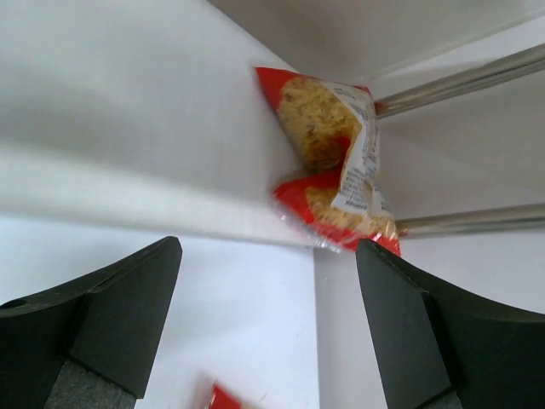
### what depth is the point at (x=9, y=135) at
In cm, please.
16.3

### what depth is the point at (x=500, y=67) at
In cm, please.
35.0

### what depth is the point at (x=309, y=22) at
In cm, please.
35.2

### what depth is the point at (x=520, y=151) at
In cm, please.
35.9

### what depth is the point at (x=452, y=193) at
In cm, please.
39.9

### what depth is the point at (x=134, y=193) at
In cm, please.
20.9

